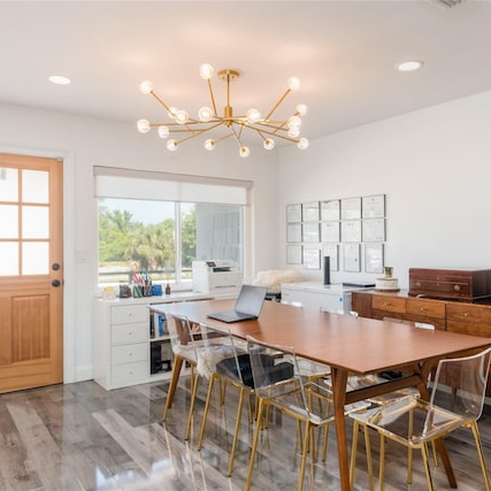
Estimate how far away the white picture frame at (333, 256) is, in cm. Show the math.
Endpoints: (331, 243), (331, 271)
True size ≈ 30.2 cm
Size in the image = 271 - 243 = 28 px
Focal length ≈ 450 px
Distance from the camera = focal length * true size / size in the image = 450 * 30.2 / 28 = 485.4 cm
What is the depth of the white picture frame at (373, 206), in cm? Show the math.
Endpoints: (374, 195), (374, 218)
True size ≈ 22.5 cm
Size in the image = 218 - 195 = 23 px
Distance from the camera = focal length * true size / size in the image = 450 * 22.5 / 23 = 440.2 cm
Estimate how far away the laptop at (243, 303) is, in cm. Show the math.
Endpoints: (207, 317), (266, 288)
True size ≈ 42.6 cm
Size in the image = sqrt((266 - 207)^2 + (317 - 288)^2) = 66 px
Distance from the camera = focal length * true size / size in the image = 450 * 42.6 / 66 = 290.5 cm
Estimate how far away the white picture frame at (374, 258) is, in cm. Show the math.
Endpoints: (373, 242), (373, 273)
True size ≈ 30.2 cm
Size in the image = 273 - 242 = 31 px
Distance from the camera = focal length * true size / size in the image = 450 * 30.2 / 31 = 438.4 cm
